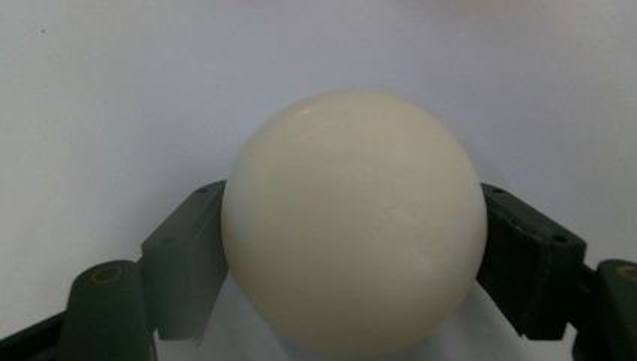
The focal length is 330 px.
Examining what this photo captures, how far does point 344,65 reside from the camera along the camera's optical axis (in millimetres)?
120

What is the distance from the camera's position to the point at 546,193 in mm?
110

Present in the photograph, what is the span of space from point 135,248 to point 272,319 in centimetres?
6.6

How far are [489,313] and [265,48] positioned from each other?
0.395ft

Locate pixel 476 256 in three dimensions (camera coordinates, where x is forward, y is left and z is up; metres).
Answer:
(0.075, -0.037, -0.018)

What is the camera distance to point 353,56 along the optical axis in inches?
4.73

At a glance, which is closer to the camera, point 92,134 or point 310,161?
point 310,161

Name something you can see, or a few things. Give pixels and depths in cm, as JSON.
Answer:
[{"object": "ball", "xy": [353, 226], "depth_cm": 6.7}]

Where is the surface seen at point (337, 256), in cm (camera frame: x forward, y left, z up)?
(6.7, -0.4, -1.6)

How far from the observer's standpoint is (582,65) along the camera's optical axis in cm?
11.6

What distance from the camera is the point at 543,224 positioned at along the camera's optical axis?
2.78 inches

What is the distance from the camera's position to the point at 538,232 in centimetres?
6.8

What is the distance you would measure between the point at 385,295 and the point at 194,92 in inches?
3.85

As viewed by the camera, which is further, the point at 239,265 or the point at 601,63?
the point at 601,63

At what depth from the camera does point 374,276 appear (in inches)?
2.62

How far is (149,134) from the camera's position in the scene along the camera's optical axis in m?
0.119

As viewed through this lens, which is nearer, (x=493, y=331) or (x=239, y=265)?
(x=239, y=265)

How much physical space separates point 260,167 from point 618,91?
12.9 cm
